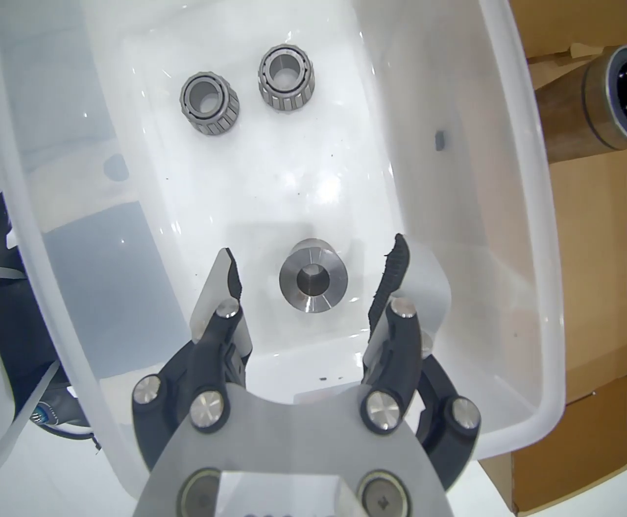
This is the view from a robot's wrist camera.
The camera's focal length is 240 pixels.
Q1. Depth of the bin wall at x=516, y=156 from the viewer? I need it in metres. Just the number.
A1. 0.076

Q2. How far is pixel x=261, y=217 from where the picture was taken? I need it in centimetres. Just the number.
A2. 17.6

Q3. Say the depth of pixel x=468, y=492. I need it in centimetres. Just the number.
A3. 21.3

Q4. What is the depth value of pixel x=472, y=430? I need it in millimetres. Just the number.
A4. 63

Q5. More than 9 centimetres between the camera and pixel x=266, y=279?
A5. yep

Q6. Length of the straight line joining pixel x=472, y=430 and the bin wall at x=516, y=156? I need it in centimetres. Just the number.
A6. 8.8

